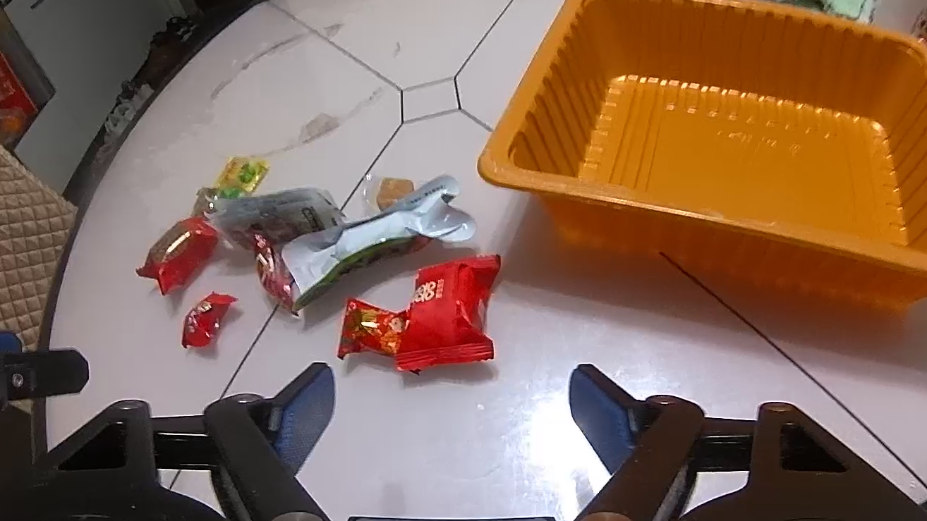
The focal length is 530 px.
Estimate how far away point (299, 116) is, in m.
0.429
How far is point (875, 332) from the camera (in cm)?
20.5
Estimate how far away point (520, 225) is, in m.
0.303
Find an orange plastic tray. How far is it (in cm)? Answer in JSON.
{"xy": [767, 142], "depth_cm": 29.4}
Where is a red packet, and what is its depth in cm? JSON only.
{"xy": [450, 292], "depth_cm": 25.2}
